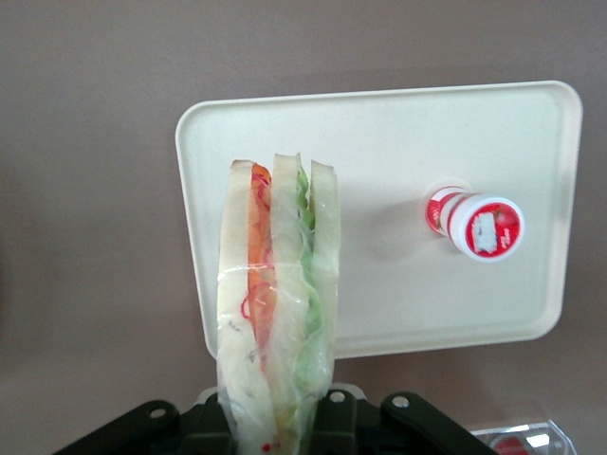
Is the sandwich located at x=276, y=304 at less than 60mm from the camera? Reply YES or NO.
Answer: NO
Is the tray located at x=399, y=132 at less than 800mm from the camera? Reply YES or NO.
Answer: YES
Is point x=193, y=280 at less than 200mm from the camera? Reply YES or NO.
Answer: NO
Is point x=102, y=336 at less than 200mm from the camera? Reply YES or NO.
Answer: NO
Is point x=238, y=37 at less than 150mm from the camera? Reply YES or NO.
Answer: NO
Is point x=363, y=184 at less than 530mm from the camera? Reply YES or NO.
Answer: YES
